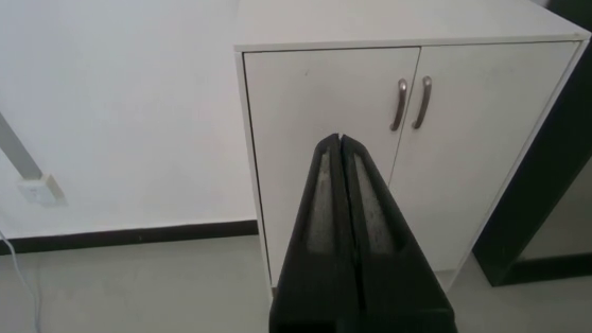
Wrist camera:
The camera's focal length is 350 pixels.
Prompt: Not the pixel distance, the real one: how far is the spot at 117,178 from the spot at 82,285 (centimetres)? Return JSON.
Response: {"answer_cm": 37.3}

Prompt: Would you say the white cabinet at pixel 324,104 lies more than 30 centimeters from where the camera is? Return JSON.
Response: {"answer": true}

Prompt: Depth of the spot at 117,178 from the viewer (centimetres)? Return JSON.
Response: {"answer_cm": 97.8}

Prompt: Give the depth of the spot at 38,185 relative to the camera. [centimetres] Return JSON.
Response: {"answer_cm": 93.9}

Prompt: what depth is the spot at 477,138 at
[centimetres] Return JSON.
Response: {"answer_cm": 61.1}

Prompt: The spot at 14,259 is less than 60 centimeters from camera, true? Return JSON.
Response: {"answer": false}

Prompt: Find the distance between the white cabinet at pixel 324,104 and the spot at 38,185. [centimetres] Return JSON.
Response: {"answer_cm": 84.1}

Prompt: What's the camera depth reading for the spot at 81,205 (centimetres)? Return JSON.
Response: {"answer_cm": 103.6}

